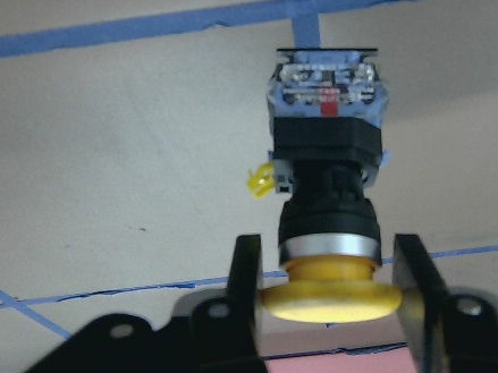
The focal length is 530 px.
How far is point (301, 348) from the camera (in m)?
0.549
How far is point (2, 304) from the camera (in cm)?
38.6
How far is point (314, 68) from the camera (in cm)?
16.0
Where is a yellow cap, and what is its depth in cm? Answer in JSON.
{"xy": [330, 289], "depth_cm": 13.3}
